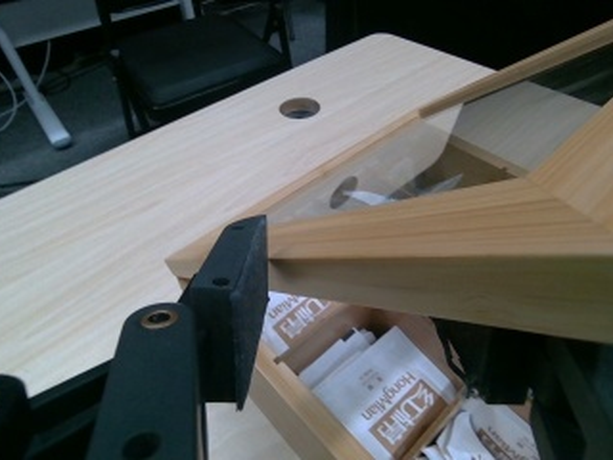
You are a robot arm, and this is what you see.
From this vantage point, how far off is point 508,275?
6.1 cm
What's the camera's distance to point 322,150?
44.0 cm
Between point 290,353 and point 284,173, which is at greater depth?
point 284,173
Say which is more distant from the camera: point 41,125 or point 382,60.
point 41,125
